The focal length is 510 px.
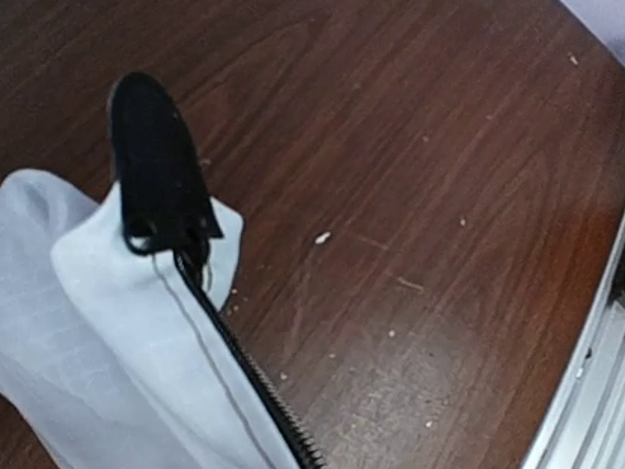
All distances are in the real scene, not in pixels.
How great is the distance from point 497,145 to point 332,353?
0.622ft

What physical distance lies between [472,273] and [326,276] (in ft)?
0.311

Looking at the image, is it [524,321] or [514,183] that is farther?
[514,183]

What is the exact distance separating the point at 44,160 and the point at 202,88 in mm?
97

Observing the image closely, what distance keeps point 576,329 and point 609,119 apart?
206mm

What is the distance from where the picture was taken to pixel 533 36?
0.392 meters

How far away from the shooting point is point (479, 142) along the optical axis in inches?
13.06

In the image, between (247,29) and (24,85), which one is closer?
(24,85)

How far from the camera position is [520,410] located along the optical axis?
28.3 cm

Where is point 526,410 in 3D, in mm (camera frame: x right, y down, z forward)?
(133, 110, 284)

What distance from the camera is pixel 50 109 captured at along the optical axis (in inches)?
9.76

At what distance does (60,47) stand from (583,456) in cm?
42.0

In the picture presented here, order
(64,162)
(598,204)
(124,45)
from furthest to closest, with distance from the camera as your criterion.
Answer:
(598,204), (124,45), (64,162)

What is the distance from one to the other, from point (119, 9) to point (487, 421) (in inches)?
13.12

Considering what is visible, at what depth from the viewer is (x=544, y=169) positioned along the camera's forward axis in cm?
34.6

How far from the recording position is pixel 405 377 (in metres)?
0.267

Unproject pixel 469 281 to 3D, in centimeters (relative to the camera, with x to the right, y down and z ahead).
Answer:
(9.5, 2.8, 29.7)

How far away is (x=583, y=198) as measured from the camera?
35.3 cm

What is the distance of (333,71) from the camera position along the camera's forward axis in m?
0.310

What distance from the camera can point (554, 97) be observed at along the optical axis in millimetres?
376

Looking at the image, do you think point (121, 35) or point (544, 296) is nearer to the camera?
point (121, 35)

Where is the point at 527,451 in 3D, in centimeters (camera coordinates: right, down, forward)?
(13.3, 13.5, 27.7)

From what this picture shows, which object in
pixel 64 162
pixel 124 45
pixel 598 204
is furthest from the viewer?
pixel 598 204
